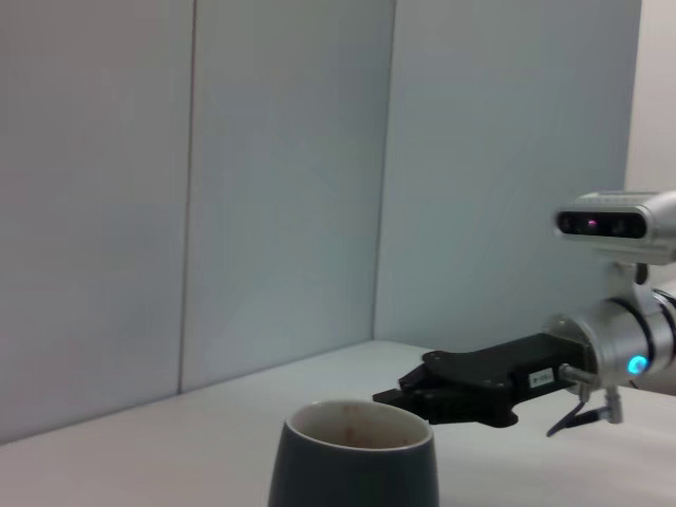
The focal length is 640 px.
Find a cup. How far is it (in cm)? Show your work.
Position in the image: (351, 453)
Endpoints: (278, 453), (434, 453)
Apparent span = 434 - 278 = 156 px
True span: about 8.2 cm
Depth = focal length * true span / apparent span = 640 * 8.2 / 156 = 33.6 cm
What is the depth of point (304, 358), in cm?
85.4
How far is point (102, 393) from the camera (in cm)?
59.7
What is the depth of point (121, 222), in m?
0.594
